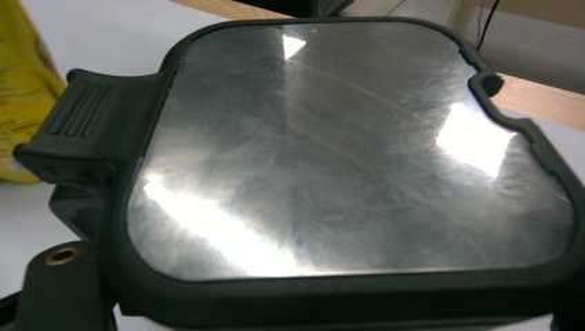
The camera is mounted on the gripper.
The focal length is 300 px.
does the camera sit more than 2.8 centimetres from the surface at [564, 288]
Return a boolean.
true
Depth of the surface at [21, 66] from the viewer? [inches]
5.9
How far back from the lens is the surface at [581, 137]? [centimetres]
21.0
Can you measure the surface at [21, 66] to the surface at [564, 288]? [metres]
0.224
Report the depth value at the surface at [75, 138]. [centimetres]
8.5
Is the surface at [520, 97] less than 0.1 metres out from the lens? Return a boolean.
false
